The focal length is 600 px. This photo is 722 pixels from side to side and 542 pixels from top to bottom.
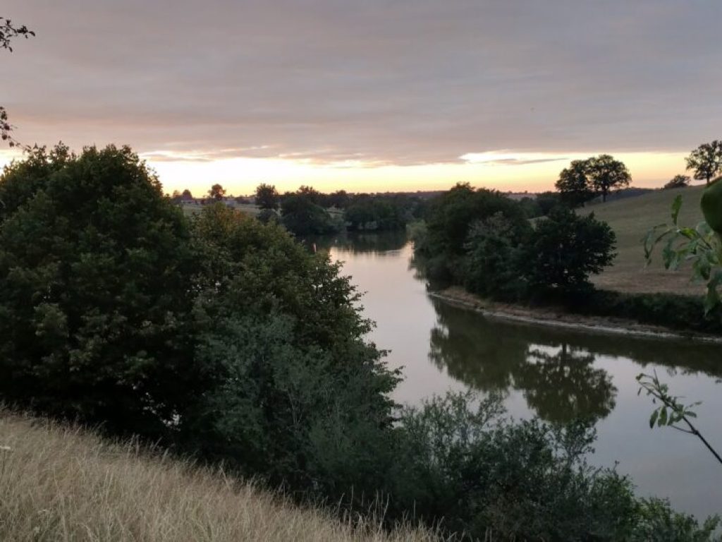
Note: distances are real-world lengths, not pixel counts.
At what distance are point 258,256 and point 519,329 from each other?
26.0m

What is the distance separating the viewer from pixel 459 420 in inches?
421

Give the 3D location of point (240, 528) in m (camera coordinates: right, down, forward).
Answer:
(-0.96, 2.05, 4.76)

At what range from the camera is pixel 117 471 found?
6359 millimetres

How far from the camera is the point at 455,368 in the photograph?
105ft

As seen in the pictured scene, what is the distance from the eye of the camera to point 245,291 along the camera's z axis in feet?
57.0

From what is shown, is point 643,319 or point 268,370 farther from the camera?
point 643,319

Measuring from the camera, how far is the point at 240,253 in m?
20.3

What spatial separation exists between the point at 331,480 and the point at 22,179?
15.2 meters

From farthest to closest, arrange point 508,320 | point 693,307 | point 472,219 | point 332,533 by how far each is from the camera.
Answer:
point 472,219
point 508,320
point 693,307
point 332,533

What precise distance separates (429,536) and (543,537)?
338 centimetres

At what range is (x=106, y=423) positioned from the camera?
15.6 meters

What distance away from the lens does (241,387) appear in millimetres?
12734

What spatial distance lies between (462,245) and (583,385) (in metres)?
28.6

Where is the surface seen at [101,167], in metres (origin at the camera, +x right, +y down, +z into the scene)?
(-7.32, -2.92, 16.88)

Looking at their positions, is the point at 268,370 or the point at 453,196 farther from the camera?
the point at 453,196

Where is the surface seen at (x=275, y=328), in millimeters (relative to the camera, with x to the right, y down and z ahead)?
(-1926, 1292, 13438)

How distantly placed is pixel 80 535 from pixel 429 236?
61.9 metres

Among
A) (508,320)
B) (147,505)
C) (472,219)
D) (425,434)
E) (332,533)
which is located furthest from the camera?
(472,219)

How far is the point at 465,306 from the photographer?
49156mm

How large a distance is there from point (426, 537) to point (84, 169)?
571 inches

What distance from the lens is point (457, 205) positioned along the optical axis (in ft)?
198

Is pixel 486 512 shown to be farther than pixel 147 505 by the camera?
Yes
